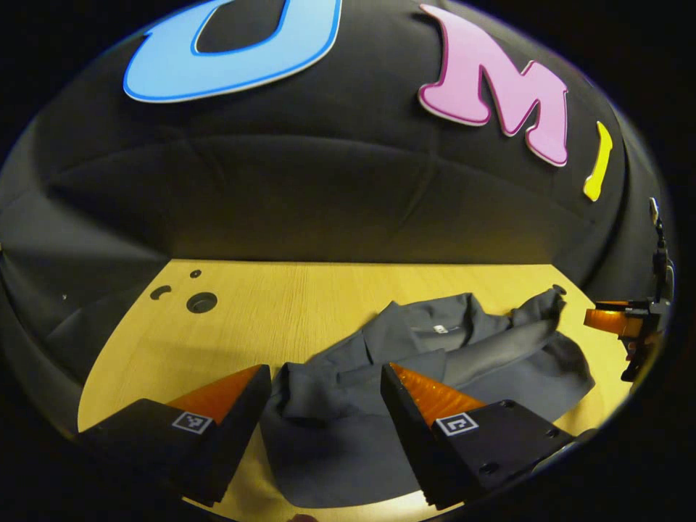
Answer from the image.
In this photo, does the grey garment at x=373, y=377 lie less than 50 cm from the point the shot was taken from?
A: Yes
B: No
A

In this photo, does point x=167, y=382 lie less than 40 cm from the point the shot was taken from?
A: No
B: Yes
B

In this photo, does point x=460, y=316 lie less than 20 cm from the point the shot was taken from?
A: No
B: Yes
A

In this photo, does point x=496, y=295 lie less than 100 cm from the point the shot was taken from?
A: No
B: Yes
B

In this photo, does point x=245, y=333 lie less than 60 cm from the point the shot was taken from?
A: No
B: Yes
B

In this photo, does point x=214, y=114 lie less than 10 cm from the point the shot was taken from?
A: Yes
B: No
B

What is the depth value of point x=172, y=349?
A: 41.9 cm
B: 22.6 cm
B

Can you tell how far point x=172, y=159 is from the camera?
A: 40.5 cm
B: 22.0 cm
B

